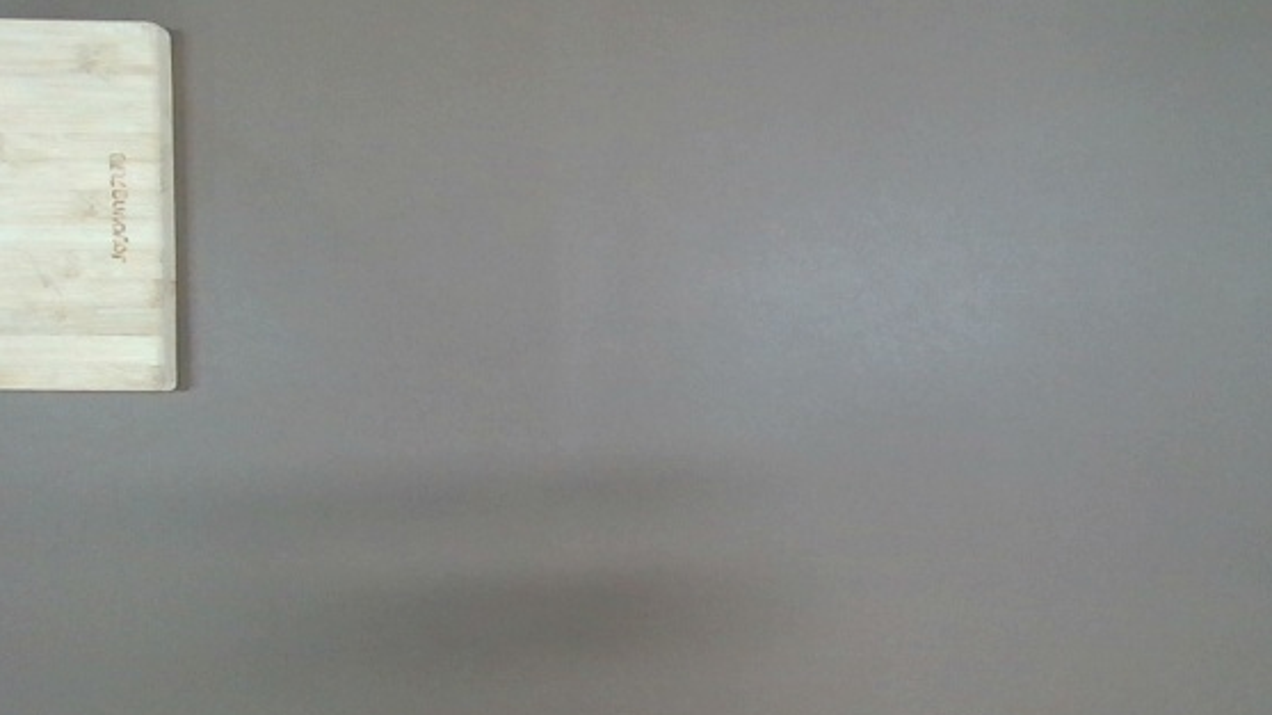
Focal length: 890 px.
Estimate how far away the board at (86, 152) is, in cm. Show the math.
Actual span ~ 23.7 cm
Opposite edges: (86, 21), (86, 389)
Span in pixels = 389 - 21 = 368 px
Distance = focal length * actual span / span in pixels = 890 * 23.7 / 368 = 57.3 cm
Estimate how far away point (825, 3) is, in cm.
58.0
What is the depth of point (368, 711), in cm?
60.4
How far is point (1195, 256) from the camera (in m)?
0.59
